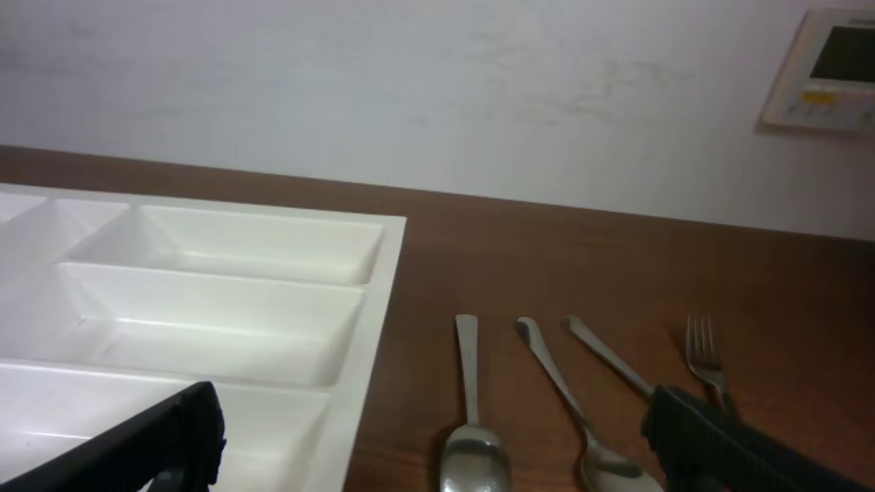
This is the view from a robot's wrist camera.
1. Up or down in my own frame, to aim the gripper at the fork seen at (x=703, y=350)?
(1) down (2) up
(1)
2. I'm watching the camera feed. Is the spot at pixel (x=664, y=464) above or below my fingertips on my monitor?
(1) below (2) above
(1)
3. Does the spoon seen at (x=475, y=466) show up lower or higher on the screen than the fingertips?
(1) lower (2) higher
(1)
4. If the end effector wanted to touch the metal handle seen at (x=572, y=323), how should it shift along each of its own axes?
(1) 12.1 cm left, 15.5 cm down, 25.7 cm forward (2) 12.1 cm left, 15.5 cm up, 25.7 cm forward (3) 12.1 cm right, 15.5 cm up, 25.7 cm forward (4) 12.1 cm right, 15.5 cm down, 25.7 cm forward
(4)
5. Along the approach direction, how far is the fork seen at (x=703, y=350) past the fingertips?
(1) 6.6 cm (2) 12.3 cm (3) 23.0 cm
(3)
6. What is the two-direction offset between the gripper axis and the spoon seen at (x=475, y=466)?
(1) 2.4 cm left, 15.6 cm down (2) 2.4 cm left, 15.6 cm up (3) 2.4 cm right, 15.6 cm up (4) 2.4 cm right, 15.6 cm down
(4)
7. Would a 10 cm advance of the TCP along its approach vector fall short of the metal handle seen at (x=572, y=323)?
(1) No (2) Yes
(2)
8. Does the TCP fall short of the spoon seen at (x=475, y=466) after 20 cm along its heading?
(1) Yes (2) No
(2)
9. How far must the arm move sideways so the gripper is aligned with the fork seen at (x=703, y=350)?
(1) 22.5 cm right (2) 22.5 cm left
(1)
